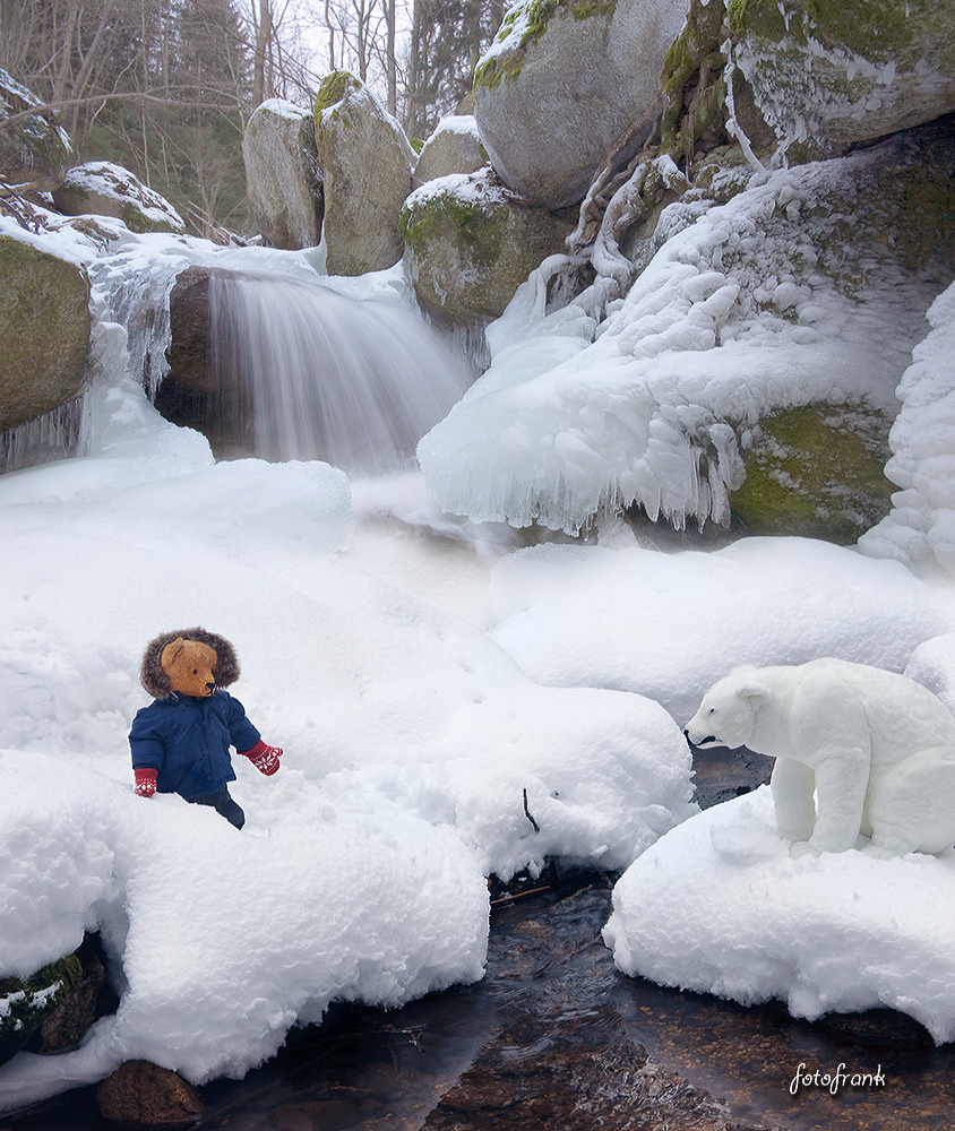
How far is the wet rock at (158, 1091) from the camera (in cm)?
154.7
